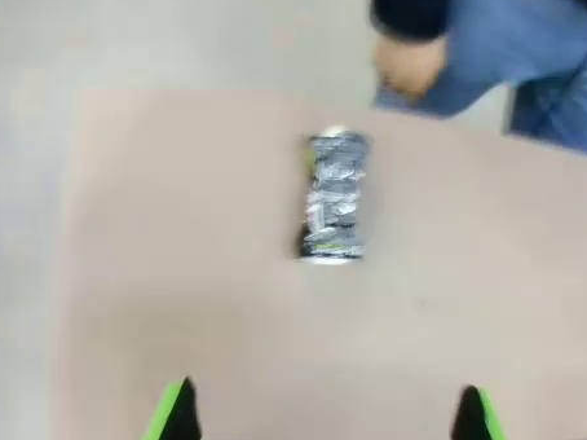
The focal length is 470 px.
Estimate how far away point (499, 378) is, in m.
0.413
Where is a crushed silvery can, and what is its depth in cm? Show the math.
Position in the image: (338, 152)
Edges: (330, 263), (337, 128)
Apparent span = √((337 - 330)² + (263 - 128)²) = 135 px
Physical span ≈ 10.7 cm
Depth = focal length × physical span / apparent span = 470 × 10.7 / 135 = 37.3 cm
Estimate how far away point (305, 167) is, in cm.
39.5
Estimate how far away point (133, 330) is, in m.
0.376
